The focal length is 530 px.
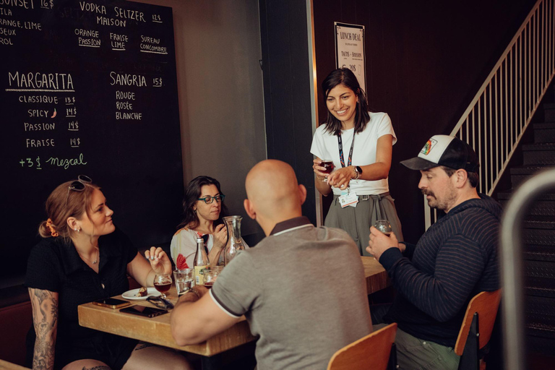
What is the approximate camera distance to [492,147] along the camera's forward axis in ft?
18.1

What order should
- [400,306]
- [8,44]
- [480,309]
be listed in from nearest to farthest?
[480,309], [400,306], [8,44]

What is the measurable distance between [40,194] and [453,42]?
469cm

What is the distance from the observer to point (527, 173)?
519 cm

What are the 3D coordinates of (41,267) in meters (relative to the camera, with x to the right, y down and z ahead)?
(-0.98, 0.34, 2.22)

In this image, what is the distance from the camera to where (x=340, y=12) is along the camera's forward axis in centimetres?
443

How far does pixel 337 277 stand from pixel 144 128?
2301 mm

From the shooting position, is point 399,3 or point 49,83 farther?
point 399,3

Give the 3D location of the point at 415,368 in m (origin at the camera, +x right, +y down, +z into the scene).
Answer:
(0.56, 0.74, 2.16)

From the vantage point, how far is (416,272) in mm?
2094

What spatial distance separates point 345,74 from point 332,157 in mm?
532

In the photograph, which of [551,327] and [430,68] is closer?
[551,327]

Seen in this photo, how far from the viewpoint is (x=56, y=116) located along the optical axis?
10.2ft

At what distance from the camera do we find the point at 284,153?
14.3 feet

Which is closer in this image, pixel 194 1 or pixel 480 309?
pixel 480 309

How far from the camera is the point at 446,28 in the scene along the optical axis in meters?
5.84

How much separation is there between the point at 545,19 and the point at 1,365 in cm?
622

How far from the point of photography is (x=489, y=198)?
7.47 feet

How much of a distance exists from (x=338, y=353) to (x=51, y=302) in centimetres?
129

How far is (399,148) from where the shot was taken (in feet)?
16.5

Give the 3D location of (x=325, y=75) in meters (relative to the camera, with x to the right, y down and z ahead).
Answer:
(0.38, -0.88, 4.28)

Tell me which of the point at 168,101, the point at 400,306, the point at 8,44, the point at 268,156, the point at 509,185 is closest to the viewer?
the point at 400,306

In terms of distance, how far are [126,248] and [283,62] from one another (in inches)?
89.3
